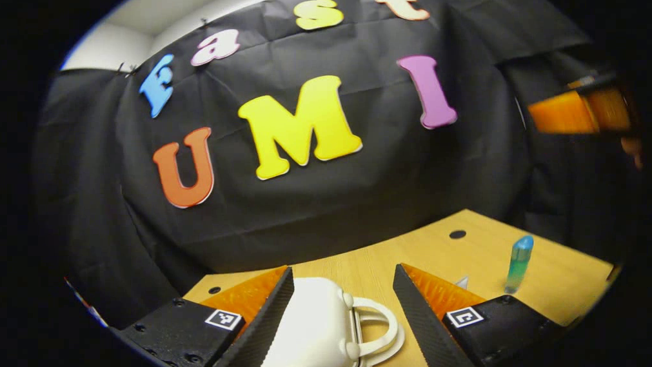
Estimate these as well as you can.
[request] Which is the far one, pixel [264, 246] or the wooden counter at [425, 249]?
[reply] pixel [264, 246]
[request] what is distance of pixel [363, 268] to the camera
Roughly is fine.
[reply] roughly 53 centimeters
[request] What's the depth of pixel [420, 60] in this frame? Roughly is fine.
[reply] roughly 52 centimeters
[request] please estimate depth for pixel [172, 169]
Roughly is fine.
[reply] roughly 61 centimeters
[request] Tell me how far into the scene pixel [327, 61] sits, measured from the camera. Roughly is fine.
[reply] roughly 54 centimeters
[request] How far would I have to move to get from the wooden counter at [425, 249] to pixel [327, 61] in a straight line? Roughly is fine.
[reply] roughly 72 centimeters
